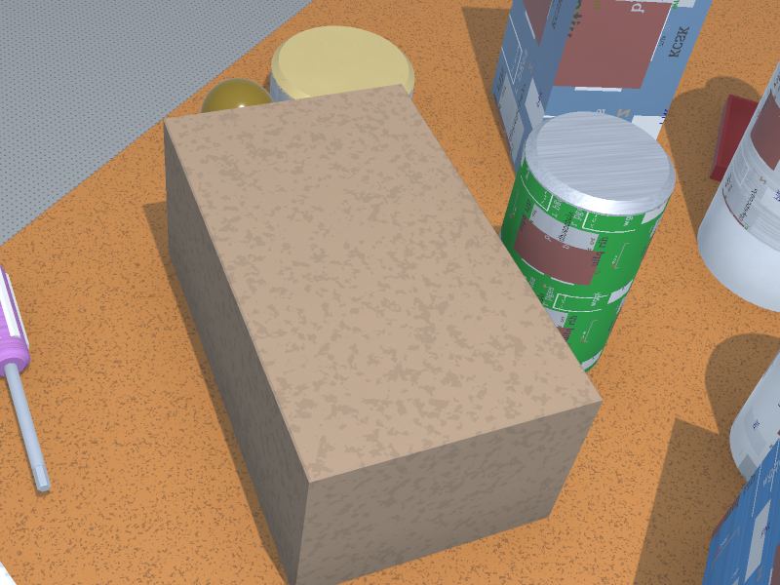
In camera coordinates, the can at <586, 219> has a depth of 0.43 meters.
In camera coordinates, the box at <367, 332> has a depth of 0.41 meters.
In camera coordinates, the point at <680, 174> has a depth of 0.64 meters.
